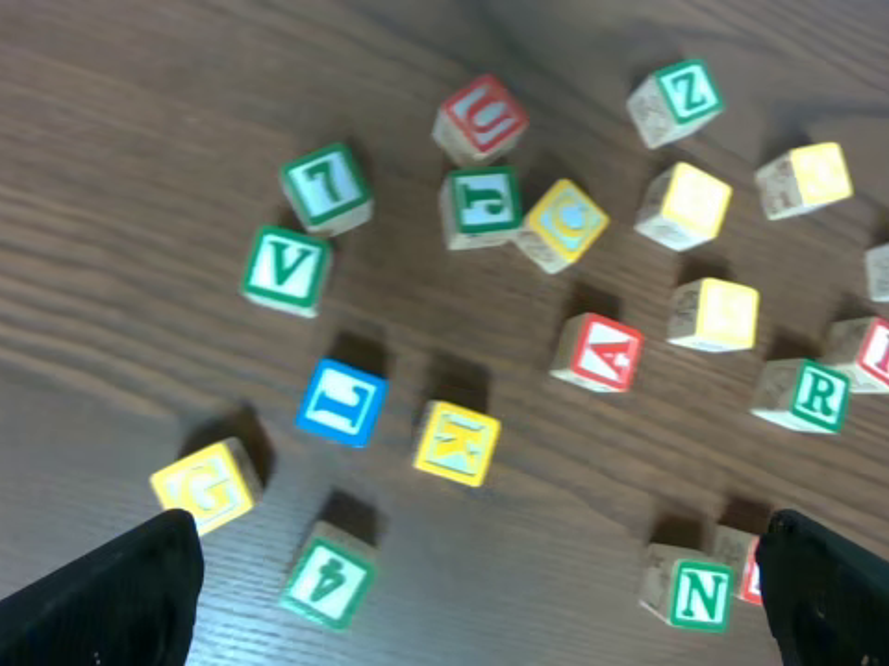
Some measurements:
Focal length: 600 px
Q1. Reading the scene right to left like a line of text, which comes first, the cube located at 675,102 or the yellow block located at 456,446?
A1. The cube.

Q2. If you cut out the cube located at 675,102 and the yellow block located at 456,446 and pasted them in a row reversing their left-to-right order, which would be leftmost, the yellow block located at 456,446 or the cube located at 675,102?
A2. The cube.

